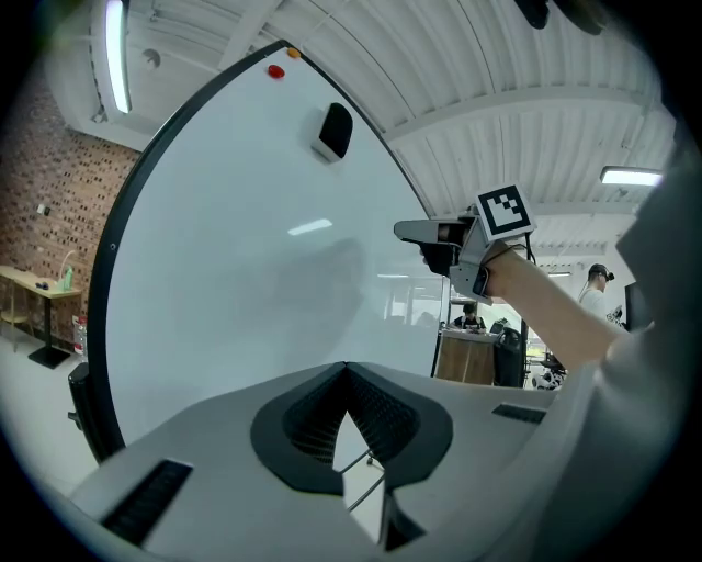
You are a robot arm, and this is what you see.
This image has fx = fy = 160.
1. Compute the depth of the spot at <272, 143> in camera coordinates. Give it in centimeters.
Approximately 16.9 centimeters.
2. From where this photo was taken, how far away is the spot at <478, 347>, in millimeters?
Approximately 1590 millimeters.
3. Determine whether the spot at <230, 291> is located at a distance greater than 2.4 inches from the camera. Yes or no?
Yes.
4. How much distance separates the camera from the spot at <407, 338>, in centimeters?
Approximately 50.9 centimeters.
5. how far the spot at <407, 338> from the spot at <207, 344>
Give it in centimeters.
Approximately 52.2 centimeters.
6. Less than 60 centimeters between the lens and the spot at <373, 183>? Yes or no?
Yes.
